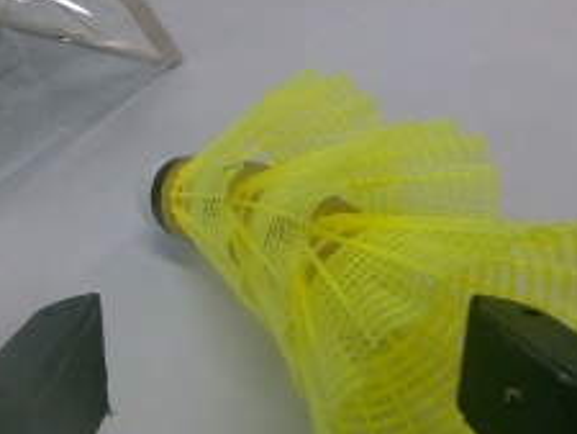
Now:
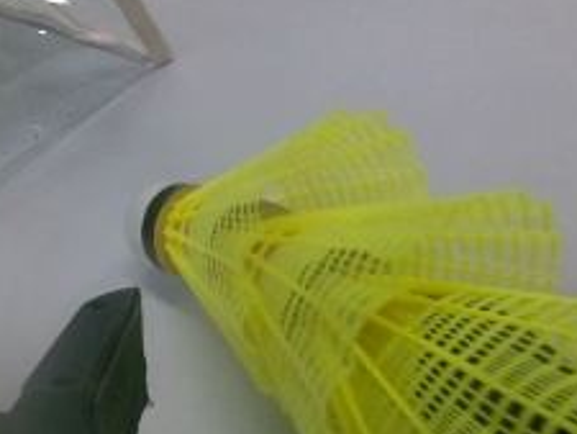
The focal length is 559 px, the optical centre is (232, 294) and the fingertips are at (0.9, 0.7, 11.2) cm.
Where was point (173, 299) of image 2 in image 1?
[177, 258]
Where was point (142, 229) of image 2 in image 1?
[151, 199]
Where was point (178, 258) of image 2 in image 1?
[180, 214]
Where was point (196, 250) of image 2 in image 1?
[195, 201]
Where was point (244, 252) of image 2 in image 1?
[233, 199]
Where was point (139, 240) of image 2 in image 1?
[149, 208]
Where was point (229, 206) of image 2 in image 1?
[221, 167]
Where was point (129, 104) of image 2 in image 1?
[144, 101]
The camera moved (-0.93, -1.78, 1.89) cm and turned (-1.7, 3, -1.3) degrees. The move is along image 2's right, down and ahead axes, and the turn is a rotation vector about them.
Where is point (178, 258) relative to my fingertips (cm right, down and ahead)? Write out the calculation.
In image 1: (180, 214)
Lens distortion: small
Corrected for the turn = (180, 214) rotated by (1.7, -3, 1.3) degrees = (152, 195)
Shift in y = 195 - 258 = -63 px
Pixels from centre = 195 - 294 = -99 px
Depth = (focal length × move down - pixels from centre × move ahead) / shift = (559 × (-1.78) - (-99) × 1.89) / (-63) = (-995.02 - (-187.11)) / (-63) = -807.91 / (-63) = 12.8 cm
Right of the camera = (x - centre x) × depth / focal length = (178 - 232) × 12.8 / 559 = -1.2 cm
Down from the camera = (y - centre y) × depth / focal length = (258 - 294) × 12.8 / 559 = -0.8 cm
From the fingertips = (right, down, depth) - fingertips = (-1.2, -0.8, 12.8) - (0.9, 0.7, 11.2) = (-2.1, -1.5, 1.6) cm
Between the fingers? no
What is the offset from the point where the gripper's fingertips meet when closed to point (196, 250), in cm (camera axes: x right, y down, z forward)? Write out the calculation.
In image 1: (195, 201)
Lens distortion: small
Corrected for the turn = (195, 201) rotated by (1.7, -3, 1.3) degrees = (168, 182)
Shift in y = 182 - 250 = -68 px
Pixels from centre = 182 - 294 = -112 px
Depth = (focal length × move down - pixels from centre × move ahead) / shift = (559 × (-1.78) - (-112) × 1.89) / (-68) = (-995.02 - (-211.68)) / (-68) = -783.34 / (-68) = 11.5 cm
Right of the camera = (x - centre x) × depth / focal length = (196 - 232) × 11.5 / 559 = -0.7 cm
Down from the camera = (y - centre y) × depth / focal length = (250 - 294) × 11.5 / 559 = -0.9 cm
From the fingertips = (right, down, depth) - fingertips = (-0.7, -0.9, 11.5) - (0.9, 0.7, 11.2) = (-1.6, -1.6, 0.3) cm
Between the fingers? maybe
